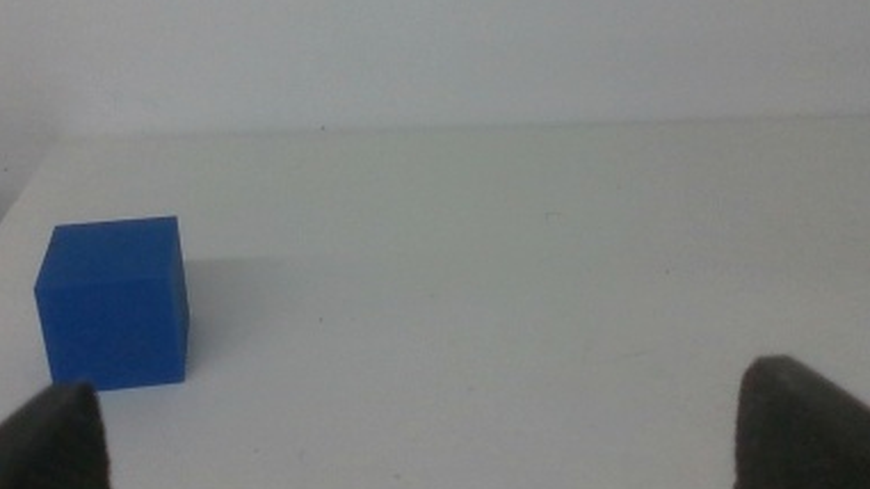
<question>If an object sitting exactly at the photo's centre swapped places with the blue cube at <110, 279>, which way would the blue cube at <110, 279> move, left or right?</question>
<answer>Right.</answer>
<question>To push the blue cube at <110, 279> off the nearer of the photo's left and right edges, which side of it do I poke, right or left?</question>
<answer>Right.</answer>
